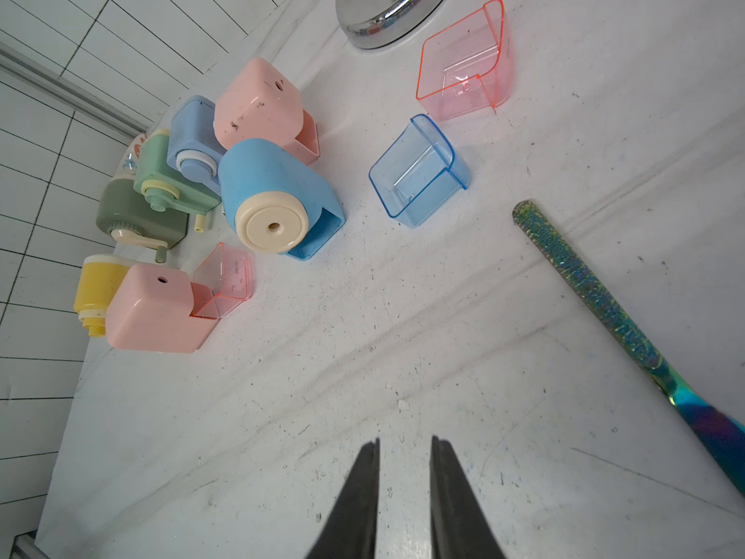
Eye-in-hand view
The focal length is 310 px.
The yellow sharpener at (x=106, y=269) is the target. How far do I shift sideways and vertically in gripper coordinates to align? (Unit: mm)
Left 341 mm, then down 60 mm.
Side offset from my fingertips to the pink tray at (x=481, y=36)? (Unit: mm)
Right 58 mm.
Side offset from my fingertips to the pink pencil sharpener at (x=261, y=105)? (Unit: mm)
Left 120 mm.
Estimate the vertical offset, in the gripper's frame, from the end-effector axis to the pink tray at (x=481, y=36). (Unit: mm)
Up 138 mm.
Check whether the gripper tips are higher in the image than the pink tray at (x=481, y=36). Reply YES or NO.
NO.
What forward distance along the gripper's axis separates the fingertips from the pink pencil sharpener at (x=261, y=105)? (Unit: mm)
~226 mm.
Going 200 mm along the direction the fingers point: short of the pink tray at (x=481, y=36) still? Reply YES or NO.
YES.
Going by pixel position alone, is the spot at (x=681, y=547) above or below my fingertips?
Below.
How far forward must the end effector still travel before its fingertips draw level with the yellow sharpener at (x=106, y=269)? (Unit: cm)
~25.6 cm.
